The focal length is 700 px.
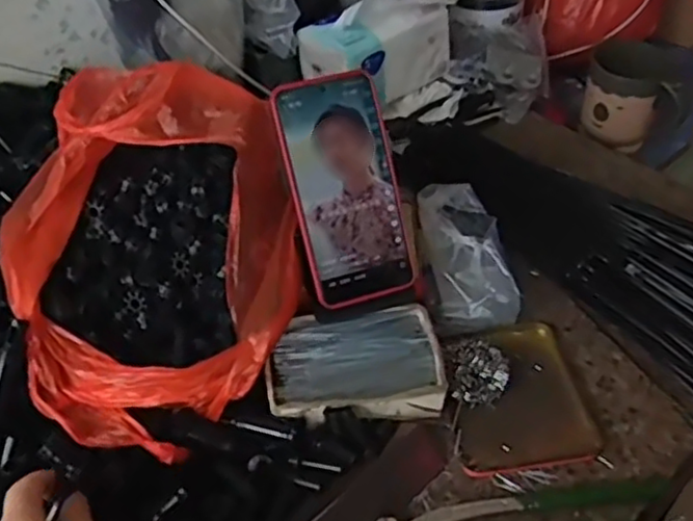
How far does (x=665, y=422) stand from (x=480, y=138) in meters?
0.304

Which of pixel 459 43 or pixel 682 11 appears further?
pixel 682 11

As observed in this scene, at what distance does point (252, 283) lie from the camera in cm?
49.6

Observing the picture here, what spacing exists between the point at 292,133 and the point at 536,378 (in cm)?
26.5

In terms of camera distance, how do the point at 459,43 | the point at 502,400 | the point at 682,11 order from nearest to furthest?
the point at 502,400 → the point at 459,43 → the point at 682,11

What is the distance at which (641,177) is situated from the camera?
0.715m

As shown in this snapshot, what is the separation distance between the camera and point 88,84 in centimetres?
56.0

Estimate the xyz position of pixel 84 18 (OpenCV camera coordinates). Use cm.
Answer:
(-27.6, -25.5, 73.0)

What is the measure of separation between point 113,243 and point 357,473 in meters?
0.249

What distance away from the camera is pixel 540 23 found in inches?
33.59

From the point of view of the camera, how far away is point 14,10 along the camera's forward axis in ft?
2.213

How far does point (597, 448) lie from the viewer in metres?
0.501

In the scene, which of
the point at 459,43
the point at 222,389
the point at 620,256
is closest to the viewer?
the point at 222,389

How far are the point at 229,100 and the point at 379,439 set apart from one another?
0.272 m

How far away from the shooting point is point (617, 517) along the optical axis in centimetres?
46.4

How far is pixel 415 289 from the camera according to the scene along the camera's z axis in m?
0.555

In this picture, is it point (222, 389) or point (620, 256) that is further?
point (620, 256)

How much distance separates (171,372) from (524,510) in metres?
0.251

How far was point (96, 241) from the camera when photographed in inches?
20.90

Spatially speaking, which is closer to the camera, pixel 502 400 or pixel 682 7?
pixel 502 400

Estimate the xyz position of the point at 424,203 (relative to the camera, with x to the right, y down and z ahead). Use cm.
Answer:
(6.7, -4.9, 59.7)

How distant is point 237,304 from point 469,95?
440mm

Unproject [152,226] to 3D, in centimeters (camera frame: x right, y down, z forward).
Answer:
(-15.1, -2.7, 53.9)
